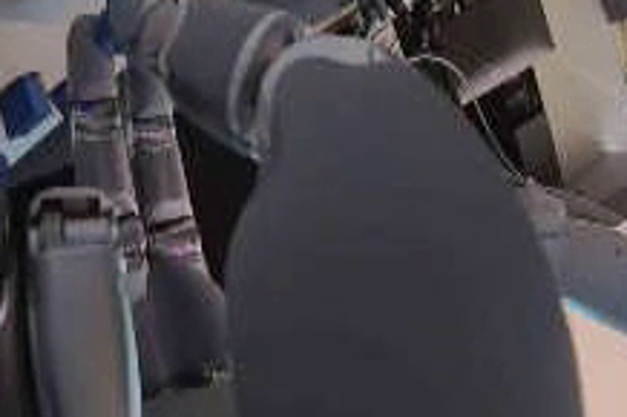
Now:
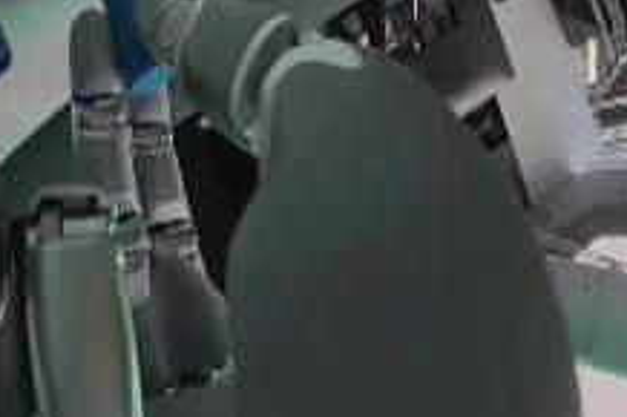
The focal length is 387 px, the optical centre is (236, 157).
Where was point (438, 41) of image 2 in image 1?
[479, 5]
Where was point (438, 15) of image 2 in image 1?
out of view
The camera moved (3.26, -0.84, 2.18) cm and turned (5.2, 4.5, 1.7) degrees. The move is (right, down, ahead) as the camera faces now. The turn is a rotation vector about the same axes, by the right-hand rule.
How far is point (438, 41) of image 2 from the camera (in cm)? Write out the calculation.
Match in image 1: (479, 5)
Lens distortion: too large to triangulate
Estimated depth ≈ 138.9 cm
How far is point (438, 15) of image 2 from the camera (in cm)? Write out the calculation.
Match in image 1: out of view, so can't triangulate
Estimated depth ≈ 138.1 cm
